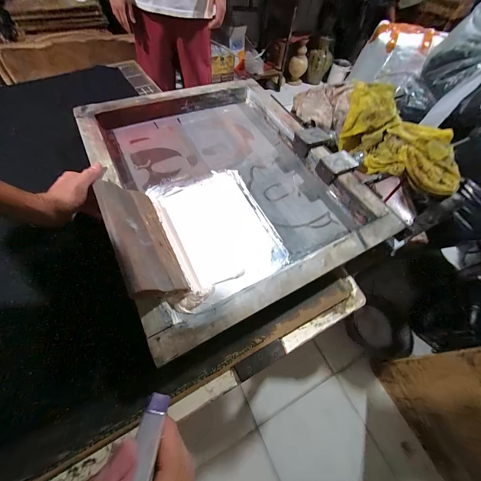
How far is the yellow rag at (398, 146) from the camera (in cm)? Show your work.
Edge pixels: (337, 134), (460, 177)
Physical span ≈ 31.3 cm
Span in pixels = √((460 − 337)² + (177 − 134)²) = 130 px
Focal length ≈ 210 px
Depth = focal length × physical span ÷ span in pixels = 210 × 31.3 ÷ 130 = 50.6 cm
